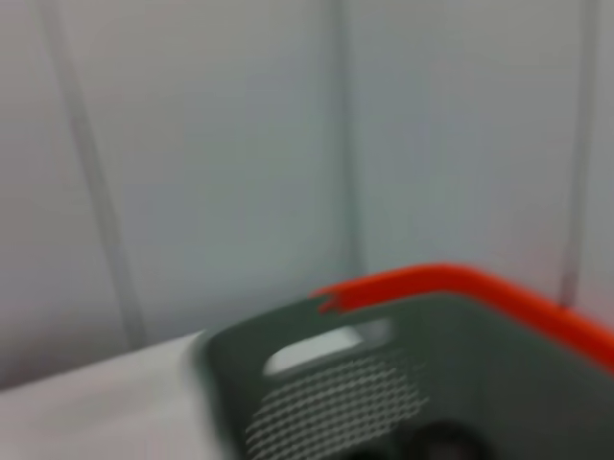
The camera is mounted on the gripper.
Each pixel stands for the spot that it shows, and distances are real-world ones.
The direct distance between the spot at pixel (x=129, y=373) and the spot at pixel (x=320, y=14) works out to 0.491 m.
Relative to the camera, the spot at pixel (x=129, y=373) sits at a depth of 0.695 m.
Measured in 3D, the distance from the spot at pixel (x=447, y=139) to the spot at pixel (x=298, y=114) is 0.246 m.
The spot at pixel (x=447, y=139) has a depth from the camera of 0.573 m.
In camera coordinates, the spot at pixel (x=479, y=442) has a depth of 0.508 m.
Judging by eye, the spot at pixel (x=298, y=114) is 0.758 m from the camera.
